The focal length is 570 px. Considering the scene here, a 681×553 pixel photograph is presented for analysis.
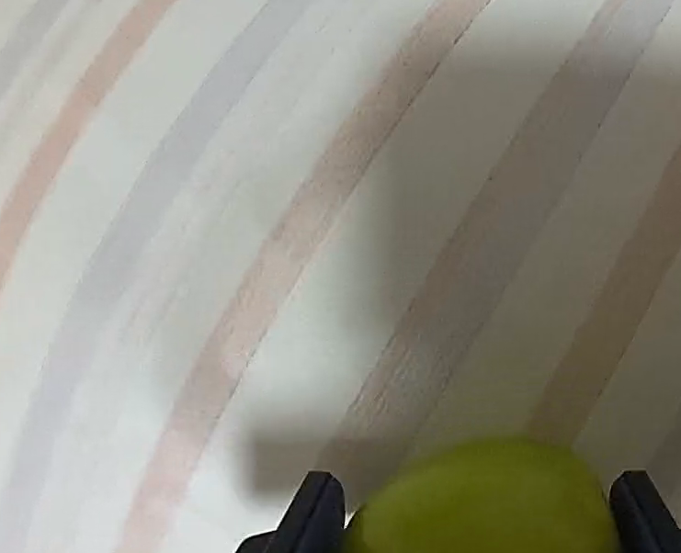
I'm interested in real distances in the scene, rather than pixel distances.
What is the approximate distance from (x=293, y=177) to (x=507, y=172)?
0.174ft

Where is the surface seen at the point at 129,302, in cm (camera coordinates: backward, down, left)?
(-14.2, 0.6, 5.6)

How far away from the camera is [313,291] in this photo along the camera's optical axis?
0.447 ft

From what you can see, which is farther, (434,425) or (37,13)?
(37,13)

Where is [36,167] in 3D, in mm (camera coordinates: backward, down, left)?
(-150, -34, 93)

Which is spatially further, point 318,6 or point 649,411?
point 318,6

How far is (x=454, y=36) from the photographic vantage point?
0.139m

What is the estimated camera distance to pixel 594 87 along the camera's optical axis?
13.4 centimetres

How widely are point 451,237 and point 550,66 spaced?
0.055 metres

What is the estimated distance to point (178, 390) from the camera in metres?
0.138

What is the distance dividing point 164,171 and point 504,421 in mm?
108

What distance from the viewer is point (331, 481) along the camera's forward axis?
10.7 centimetres

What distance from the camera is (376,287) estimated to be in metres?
0.135

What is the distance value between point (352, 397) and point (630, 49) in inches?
4.76

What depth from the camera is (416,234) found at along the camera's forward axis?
135 millimetres

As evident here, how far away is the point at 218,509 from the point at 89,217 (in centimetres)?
8.5

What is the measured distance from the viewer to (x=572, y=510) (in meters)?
0.086

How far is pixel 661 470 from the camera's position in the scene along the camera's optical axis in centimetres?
12.1

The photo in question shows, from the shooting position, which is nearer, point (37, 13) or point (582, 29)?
point (582, 29)

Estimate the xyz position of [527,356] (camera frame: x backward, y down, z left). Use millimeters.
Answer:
(-129, 19, -44)

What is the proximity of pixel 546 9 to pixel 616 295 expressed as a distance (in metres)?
0.082
